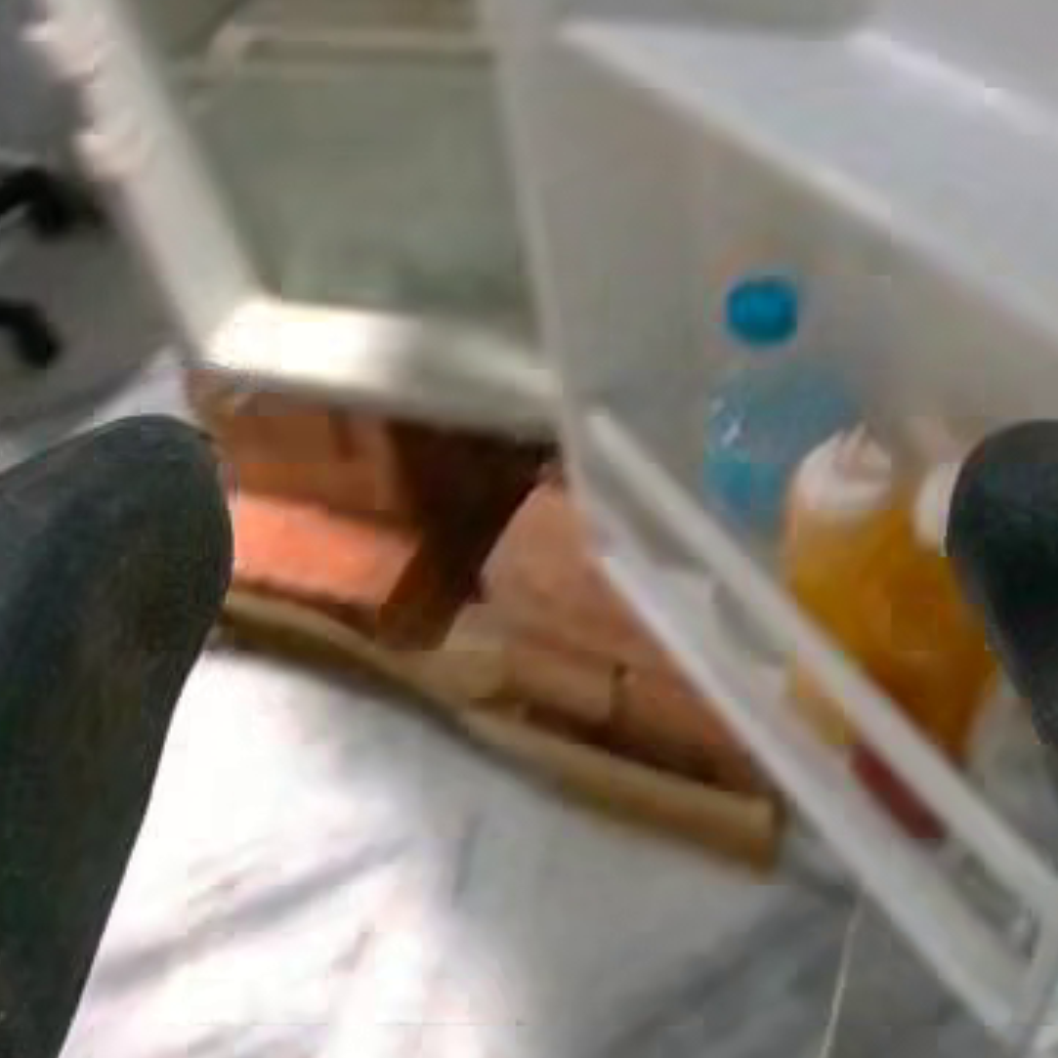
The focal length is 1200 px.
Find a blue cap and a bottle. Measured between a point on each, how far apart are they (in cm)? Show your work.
Blue cap: pixel (760, 306), depth ≈ 48.8 cm
Bottle: pixel (781, 402), depth ≈ 50.4 cm
Offset across the image ≈ 4.1 cm
Depth offset = 50.4 - 48.8 = 1.6 cm
Total distance = sqrt(offset across the image^2 + depth offset^2) = sqrt(4.1^2 + 1.6^2) = 4.4 cm
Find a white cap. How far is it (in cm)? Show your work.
Pixel: (845, 482)
Edges: (795, 474), (892, 474)
Size in pixels = 892 - 795 = 97 px
Actual size ≈ 4.0 cm
Distance = focal length * actual size / size in pixels = 1200 * 4.0 / 97 = 49.5 cm
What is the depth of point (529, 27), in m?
0.48
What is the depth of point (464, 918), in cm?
84.2
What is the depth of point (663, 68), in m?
0.43
